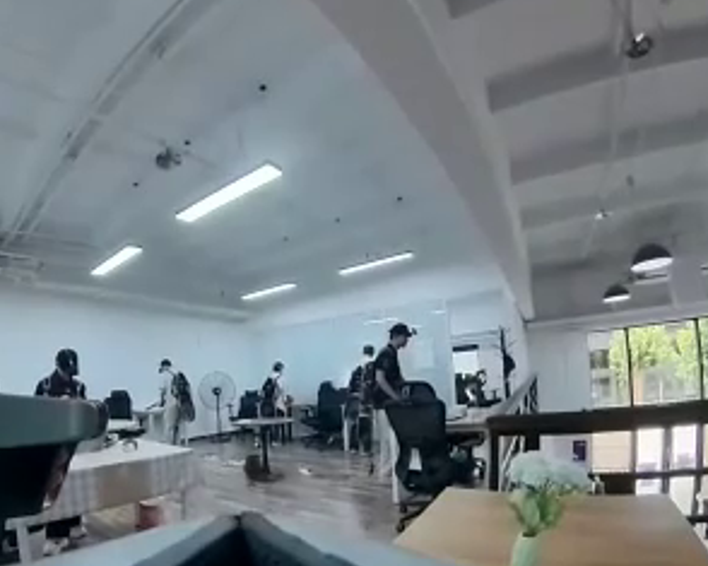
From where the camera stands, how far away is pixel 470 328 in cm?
607.2

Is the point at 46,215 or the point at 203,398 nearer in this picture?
the point at 46,215

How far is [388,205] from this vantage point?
560.9cm

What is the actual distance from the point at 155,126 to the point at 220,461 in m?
4.411

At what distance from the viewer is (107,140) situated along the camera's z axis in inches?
115.47

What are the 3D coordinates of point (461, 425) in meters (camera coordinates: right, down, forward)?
(0.895, 1.098, 2.842)

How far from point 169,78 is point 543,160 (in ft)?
14.302

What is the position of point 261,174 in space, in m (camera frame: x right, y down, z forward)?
(-0.698, -0.873, 2.803)

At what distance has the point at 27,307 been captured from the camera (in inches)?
150.52

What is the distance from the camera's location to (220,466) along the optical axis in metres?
4.336

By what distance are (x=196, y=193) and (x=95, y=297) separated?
2528 mm

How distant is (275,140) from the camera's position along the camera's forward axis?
3.753m

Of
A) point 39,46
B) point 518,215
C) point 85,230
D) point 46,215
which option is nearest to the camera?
point 39,46

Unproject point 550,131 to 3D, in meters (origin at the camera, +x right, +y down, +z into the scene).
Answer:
(2.299, -1.740, 4.133)

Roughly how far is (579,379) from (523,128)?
517.6cm

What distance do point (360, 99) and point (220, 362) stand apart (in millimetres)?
5117

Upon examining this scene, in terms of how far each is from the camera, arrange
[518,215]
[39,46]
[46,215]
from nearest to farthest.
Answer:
[39,46] → [46,215] → [518,215]

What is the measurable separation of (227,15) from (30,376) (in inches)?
198.85

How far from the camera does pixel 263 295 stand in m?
6.754

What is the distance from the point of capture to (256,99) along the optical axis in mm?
3134

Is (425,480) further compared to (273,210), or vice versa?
(273,210)

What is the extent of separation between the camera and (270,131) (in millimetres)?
3586

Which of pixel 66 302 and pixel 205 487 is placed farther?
pixel 66 302
